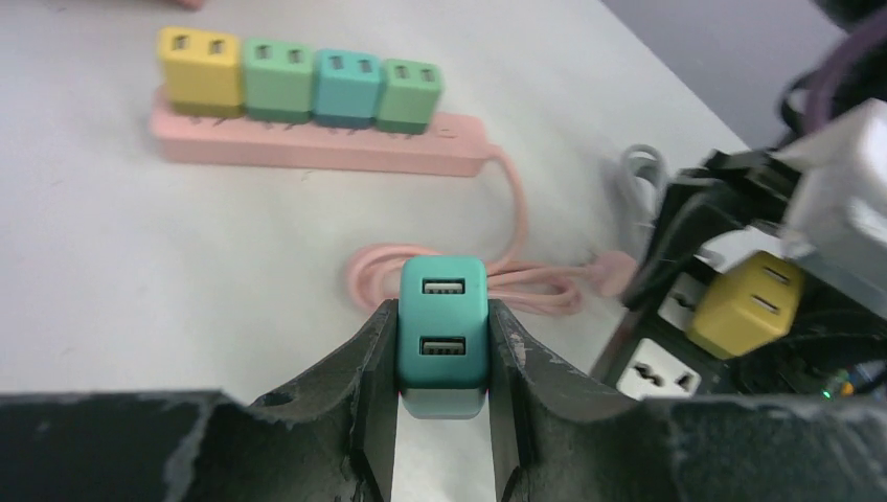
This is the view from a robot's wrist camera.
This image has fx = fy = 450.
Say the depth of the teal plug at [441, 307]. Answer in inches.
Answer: 5.0 inches
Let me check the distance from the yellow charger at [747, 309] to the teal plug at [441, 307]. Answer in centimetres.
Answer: 15.5 centimetres
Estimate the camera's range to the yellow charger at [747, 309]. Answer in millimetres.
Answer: 201 millimetres
